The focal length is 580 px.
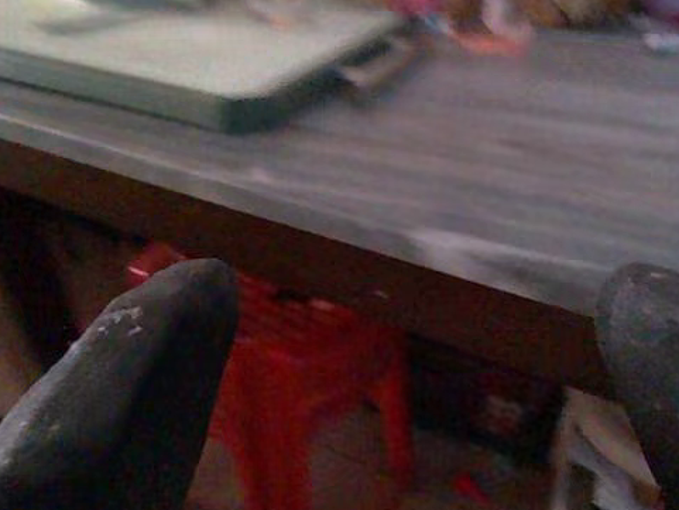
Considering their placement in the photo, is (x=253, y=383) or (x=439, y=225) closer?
(x=439, y=225)

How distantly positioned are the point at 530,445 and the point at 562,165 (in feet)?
2.392

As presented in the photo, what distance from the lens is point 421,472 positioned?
3.016 feet

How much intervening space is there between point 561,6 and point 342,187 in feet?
1.249

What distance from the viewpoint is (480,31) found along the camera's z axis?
1.621 ft

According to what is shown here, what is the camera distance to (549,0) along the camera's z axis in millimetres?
527

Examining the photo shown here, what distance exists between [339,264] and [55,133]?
177mm

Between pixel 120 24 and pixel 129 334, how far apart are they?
40.9 cm

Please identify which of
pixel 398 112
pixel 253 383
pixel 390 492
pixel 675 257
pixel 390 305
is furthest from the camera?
pixel 390 492

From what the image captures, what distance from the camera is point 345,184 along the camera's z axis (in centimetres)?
28.2

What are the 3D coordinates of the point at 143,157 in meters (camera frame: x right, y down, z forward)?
(-0.101, -0.050, 0.307)

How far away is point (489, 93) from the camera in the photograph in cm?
38.7

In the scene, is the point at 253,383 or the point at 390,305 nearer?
the point at 390,305

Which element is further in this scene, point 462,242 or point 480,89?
point 480,89

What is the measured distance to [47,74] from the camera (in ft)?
1.201

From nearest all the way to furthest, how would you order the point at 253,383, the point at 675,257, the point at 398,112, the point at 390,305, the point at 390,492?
the point at 675,257
the point at 390,305
the point at 398,112
the point at 253,383
the point at 390,492

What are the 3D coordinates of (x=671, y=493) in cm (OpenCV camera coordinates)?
(4.4, 3.2, 7.3)

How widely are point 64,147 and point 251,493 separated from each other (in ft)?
1.321

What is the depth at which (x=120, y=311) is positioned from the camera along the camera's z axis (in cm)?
7.6

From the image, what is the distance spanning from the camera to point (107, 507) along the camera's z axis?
61 mm

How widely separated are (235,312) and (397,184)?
192mm

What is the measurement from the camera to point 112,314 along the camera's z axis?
7.5 centimetres

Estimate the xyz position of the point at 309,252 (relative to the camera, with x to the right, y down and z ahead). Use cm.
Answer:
(-1.4, -0.1, 28.5)
